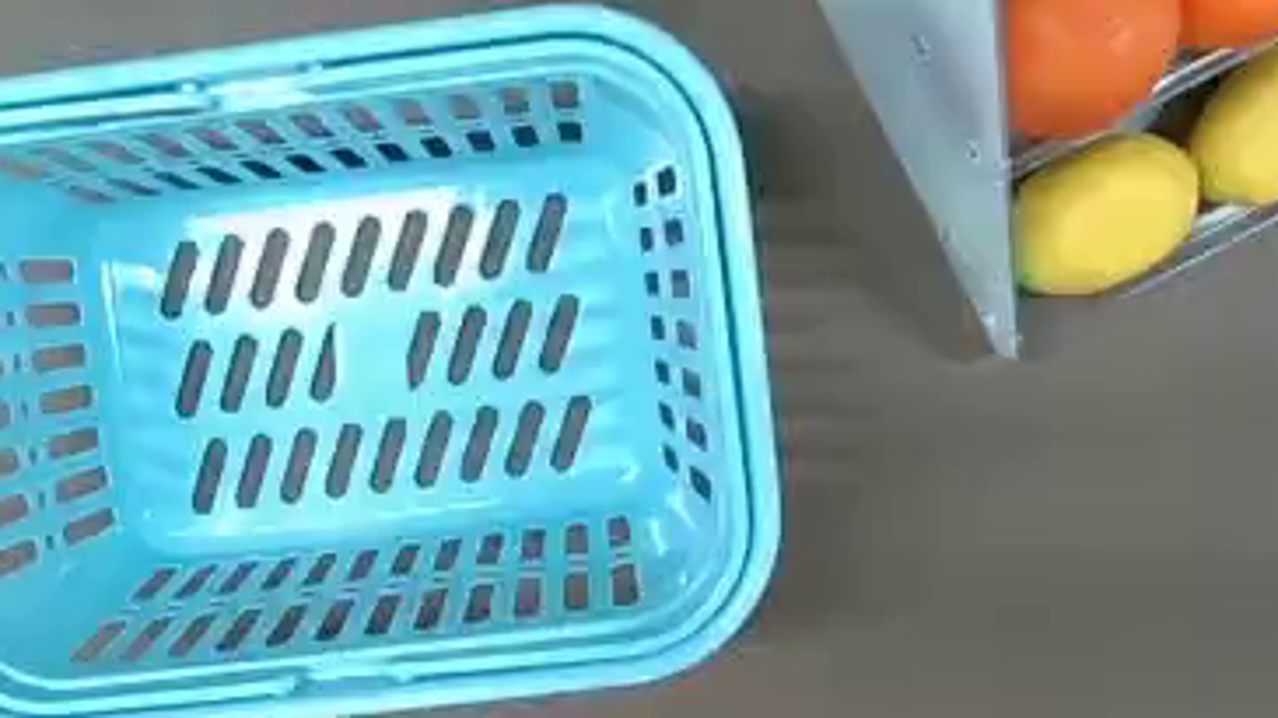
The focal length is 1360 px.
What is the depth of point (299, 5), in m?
0.625
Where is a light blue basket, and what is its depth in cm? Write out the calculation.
Position in the image: (288, 75)
Endpoints: (258, 48), (341, 715)
Apparent size = √((341 - 258)² + (715 - 48)²) = 672 px
Actual size ≈ 23.1 cm
Distance = focal length × actual size / apparent size = 1360 × 23.1 / 672 = 46.8 cm
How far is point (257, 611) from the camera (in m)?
0.563
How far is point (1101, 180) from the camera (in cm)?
57.0
